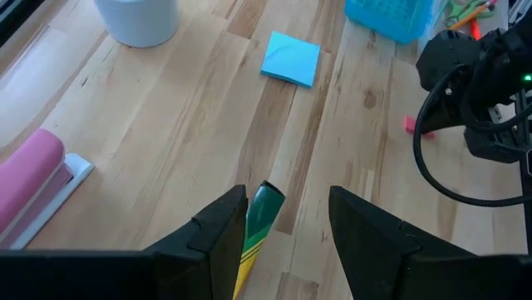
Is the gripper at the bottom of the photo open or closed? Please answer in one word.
Open

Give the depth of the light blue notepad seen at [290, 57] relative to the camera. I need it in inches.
About 15.6 in.

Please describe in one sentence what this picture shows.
The picture shows a wooden tabletop viewed from a gripper's camera, with a green and yellow object near the black jaws, a light blue square pad, a pink object, a blue basket, and part of a black robotic device with a cable.

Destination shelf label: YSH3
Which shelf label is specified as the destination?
The specified destination shelf label is YSH3.

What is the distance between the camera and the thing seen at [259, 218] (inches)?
About 9.5 in.

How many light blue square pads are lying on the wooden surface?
One pad

